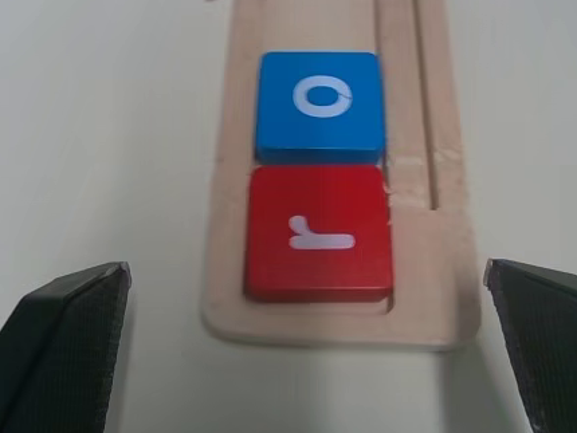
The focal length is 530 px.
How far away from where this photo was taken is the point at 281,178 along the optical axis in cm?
12.1

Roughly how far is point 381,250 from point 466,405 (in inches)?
1.43

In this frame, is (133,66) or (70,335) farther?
(133,66)

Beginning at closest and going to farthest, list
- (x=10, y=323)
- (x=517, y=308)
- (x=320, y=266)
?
(x=10, y=323)
(x=517, y=308)
(x=320, y=266)

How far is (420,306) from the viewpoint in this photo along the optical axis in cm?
11.3

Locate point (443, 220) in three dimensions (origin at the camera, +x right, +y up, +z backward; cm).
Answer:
(3.5, -0.1, -12.2)

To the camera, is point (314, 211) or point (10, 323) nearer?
point (10, 323)

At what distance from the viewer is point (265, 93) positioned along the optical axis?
13.3 centimetres

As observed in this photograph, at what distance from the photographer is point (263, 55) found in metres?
0.139

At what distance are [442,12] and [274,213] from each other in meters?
0.083

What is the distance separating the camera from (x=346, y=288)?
11.0 cm

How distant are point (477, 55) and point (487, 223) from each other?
0.175ft

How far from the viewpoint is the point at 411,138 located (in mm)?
132

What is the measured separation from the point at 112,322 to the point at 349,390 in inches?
1.99

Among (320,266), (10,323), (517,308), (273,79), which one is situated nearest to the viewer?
(10,323)

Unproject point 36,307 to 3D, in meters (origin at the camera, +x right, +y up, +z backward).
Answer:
(-0.036, -0.013, -0.074)

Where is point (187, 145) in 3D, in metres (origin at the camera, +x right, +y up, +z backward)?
(-0.027, 0.018, -0.138)

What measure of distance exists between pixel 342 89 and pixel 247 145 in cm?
2.8

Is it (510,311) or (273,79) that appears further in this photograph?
(273,79)

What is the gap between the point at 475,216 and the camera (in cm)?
12.8

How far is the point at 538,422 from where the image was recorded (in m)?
0.087

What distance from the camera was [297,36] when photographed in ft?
0.489

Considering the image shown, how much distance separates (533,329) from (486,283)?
0.074ft
